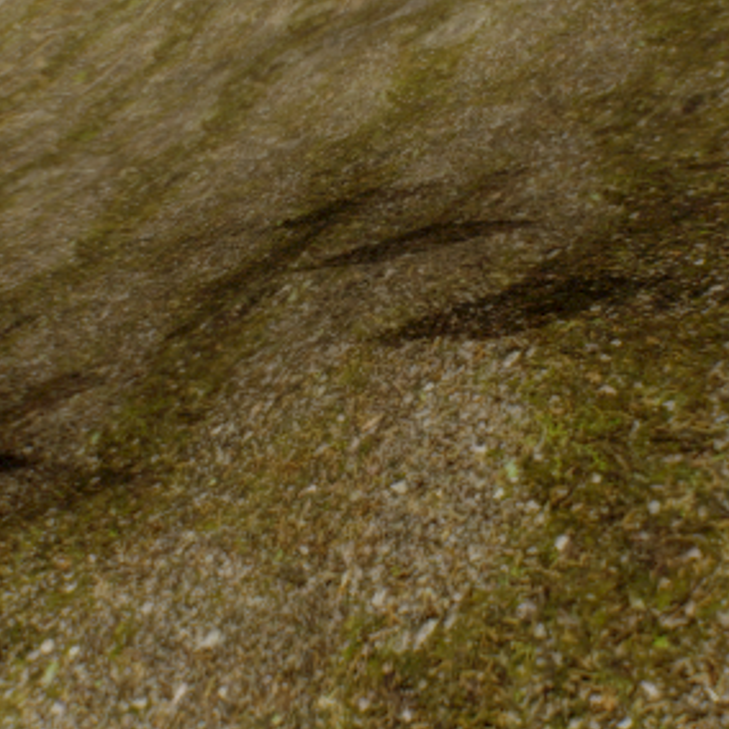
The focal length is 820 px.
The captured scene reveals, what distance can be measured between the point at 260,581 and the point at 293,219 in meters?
4.53

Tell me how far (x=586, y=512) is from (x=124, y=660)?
2.52 metres

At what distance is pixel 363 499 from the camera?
4.67 meters

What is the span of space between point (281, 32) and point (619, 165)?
28.8ft

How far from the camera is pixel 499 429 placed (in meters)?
4.51

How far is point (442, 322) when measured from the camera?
17.7ft

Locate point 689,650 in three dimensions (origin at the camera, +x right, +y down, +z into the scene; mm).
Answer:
(1294, 1102, 3476)

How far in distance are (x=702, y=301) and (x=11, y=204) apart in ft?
33.8

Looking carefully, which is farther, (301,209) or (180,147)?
(180,147)

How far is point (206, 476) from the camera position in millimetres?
5370

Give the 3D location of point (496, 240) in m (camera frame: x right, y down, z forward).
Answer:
(1.03, -0.99, 6.28)

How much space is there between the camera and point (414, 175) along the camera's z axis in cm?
835

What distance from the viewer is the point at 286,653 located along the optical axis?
4299 millimetres

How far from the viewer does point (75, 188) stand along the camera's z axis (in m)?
11.6

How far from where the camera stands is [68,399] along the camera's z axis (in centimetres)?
693

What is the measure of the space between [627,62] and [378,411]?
548 centimetres

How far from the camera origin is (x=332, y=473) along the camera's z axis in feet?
16.0

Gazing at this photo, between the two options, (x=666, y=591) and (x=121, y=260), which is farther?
(x=121, y=260)

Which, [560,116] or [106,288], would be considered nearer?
[560,116]

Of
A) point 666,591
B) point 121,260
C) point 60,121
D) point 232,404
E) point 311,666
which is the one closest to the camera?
point 666,591

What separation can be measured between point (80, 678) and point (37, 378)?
3709 mm

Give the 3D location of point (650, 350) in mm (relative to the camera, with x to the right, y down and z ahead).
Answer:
(1575, -105, 4538)

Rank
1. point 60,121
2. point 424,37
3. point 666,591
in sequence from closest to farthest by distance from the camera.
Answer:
1. point 666,591
2. point 424,37
3. point 60,121
